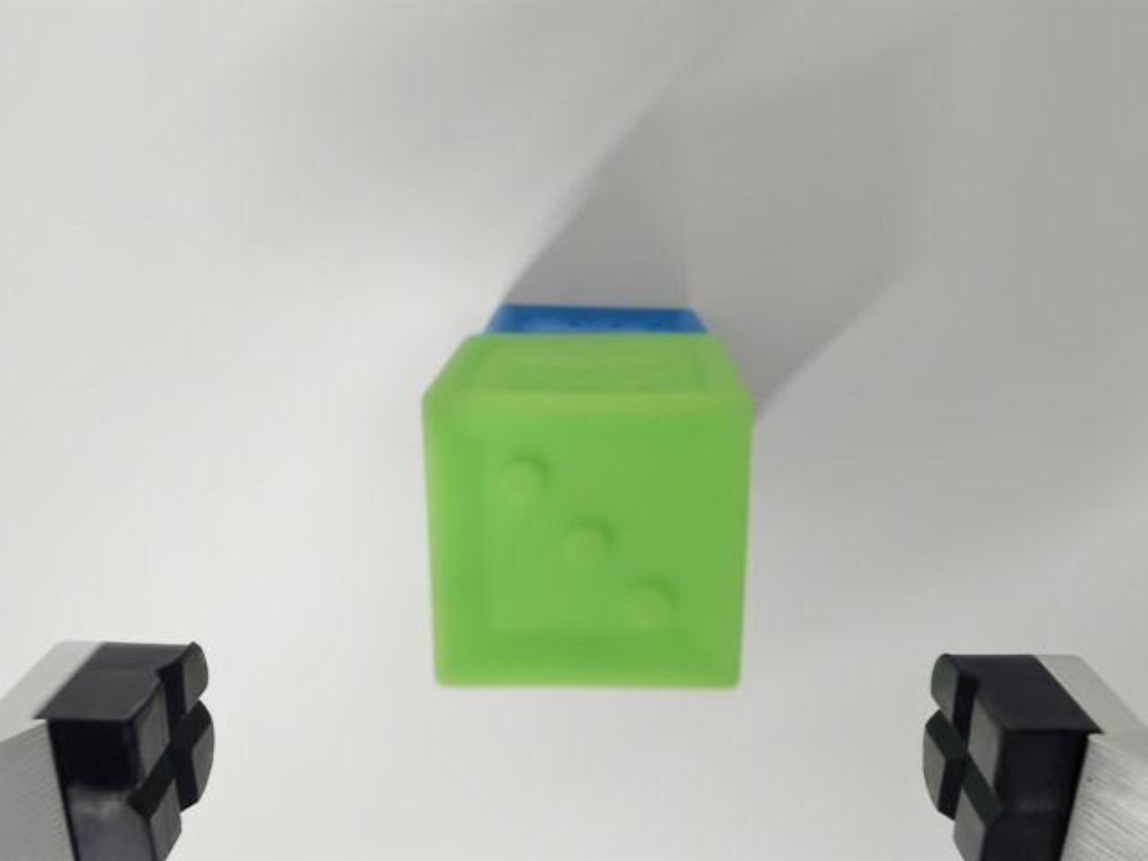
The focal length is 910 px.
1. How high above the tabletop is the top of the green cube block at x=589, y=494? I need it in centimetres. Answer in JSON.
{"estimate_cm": 10.6}
